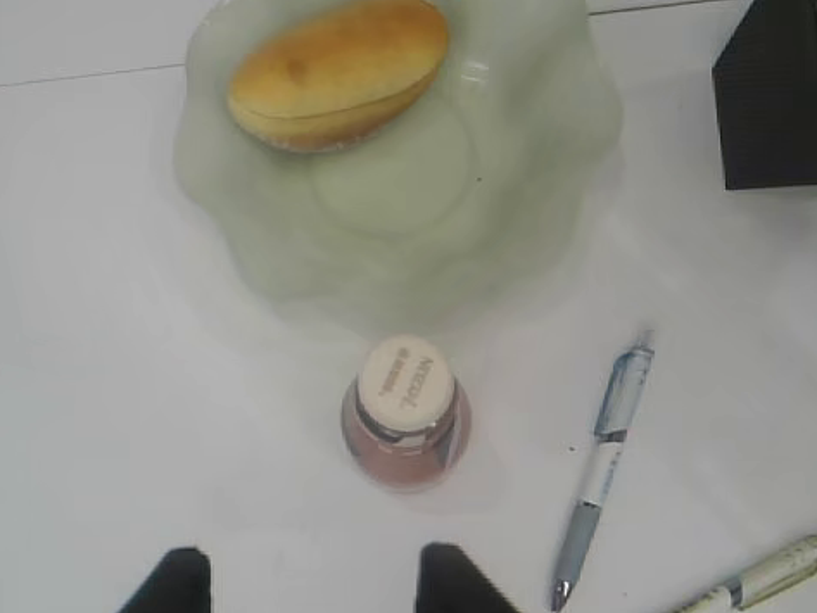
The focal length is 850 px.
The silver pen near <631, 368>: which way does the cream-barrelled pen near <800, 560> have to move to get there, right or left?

left

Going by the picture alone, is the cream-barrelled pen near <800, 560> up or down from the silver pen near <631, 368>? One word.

down

